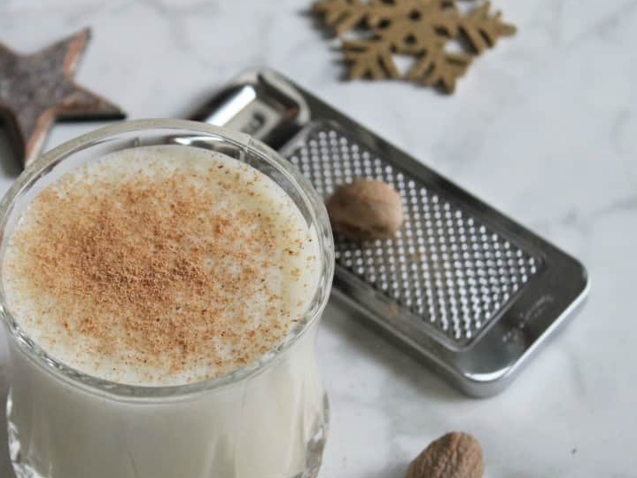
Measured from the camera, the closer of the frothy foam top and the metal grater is the frothy foam top.
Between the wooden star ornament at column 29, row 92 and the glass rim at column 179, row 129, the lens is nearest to the glass rim.
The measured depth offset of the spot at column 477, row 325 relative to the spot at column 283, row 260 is 0.074m.
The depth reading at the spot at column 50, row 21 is 0.536m.
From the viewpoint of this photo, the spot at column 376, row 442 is 0.447m away.
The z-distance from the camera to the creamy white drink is 0.374m.
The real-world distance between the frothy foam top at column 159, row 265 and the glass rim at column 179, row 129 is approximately 0.038m.
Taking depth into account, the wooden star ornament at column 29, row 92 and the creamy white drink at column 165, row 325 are 0.153m apart.
